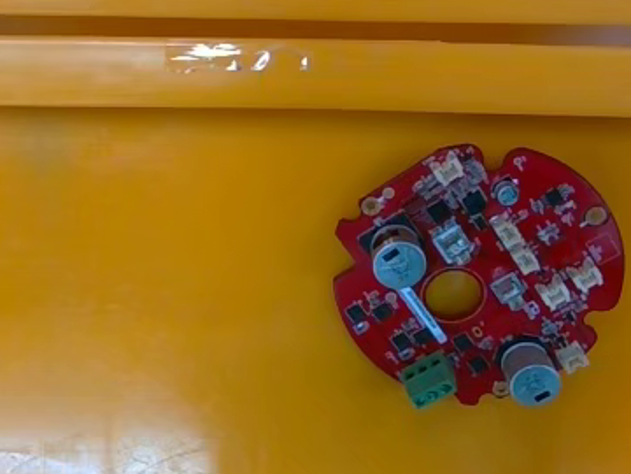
- Between the yellow bin at (x=56, y=262) and the circuit board at (x=537, y=246), how far is it (inches)?
- Close to 6.2 in.
- Find the true width of the circuit board at (x=537, y=246). Use inches.
- Somewhere near 3.5 in.
- What's the distance from my viewpoint to the yellow bin at (x=56, y=262) (inches)?
- Roughly 9.2 in from the viewpoint.
